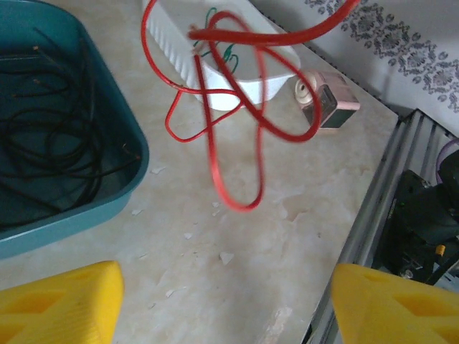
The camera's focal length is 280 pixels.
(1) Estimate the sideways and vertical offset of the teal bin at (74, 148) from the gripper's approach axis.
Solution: To center the teal bin at (74, 148) on the tool axis, the gripper moves 153 mm to the left and 28 mm down.
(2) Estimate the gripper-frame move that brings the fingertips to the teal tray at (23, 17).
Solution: The gripper should go 208 mm to the left, 91 mm up and 256 mm forward.
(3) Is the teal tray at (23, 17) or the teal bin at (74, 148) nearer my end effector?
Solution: It's the teal bin that's closer.
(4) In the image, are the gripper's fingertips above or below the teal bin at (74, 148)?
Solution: In the image, the gripper's fingertips are below the teal bin at (74, 148).
